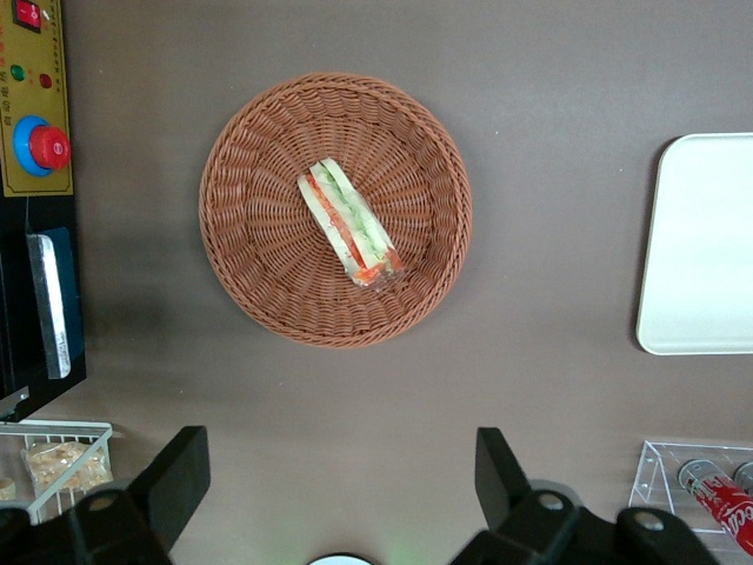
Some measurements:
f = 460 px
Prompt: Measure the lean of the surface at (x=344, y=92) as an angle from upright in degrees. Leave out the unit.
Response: 30

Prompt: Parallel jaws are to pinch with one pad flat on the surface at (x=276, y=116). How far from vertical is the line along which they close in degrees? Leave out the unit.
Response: 59

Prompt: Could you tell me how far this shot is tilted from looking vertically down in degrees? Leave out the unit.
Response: 15

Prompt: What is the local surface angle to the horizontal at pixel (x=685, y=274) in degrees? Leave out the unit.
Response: 1

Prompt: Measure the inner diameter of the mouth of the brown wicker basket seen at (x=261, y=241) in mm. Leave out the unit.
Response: 275

